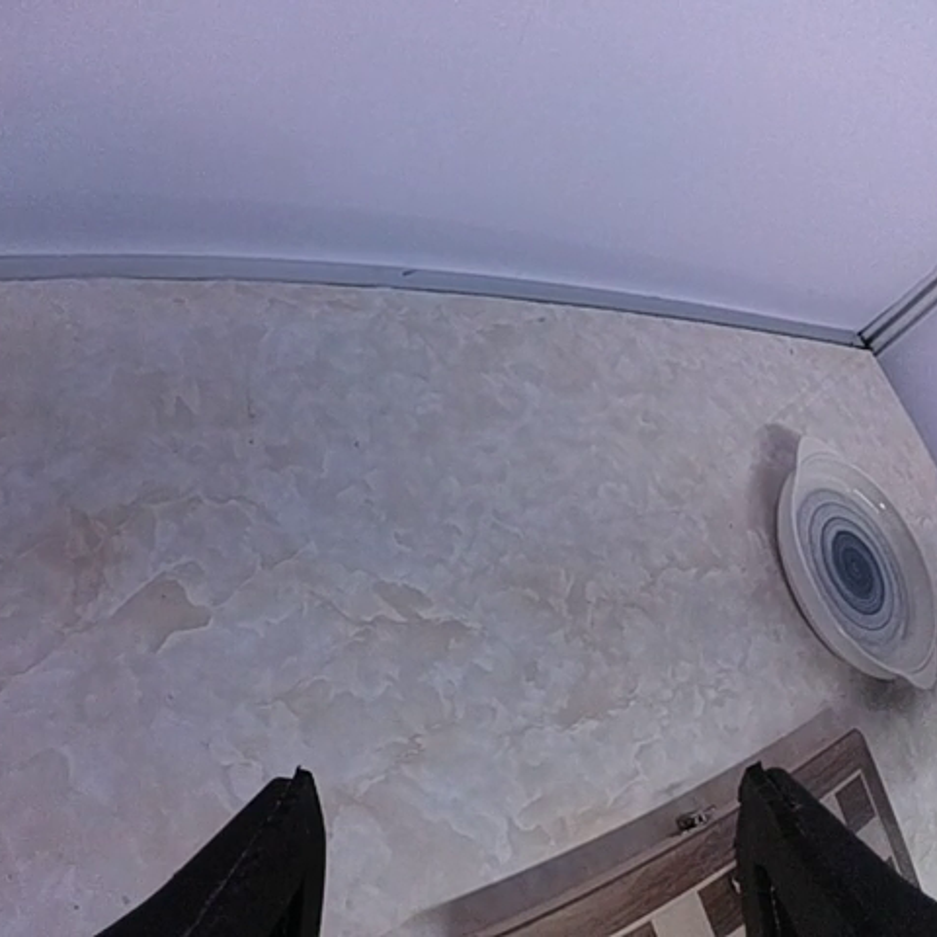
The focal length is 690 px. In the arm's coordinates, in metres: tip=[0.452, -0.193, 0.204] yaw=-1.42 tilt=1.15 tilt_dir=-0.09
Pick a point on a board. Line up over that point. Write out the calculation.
Board: at (656, 885)
Going straight down, the gripper lands at: (299, 860)
Error right in the image: about 0.155 m
Error up in the image: about -0.008 m
Image right, in the arm's axes = (cos(yaw), sin(yaw)) = (cos(-1.42), sin(-1.42)) = (0.150, -0.989)
Image up, in the arm's axes = (-sin(yaw), cos(yaw)) = (0.989, 0.150)
Move = error right * image right + error up * image up = 0.155 * (0.150, -0.989) + (-0.008) * (0.989, 0.150) = (0.015, -0.154) m
Goal = tip + move = (0.452, -0.193) + (0.015, -0.154) = (0.467, -0.347) m
Distance to move = sqrt(0.015^2 + (-0.154)^2) = 0.155 m
Lined up before the move (within 0.02 m)? 0.155 >= 0.02, so no
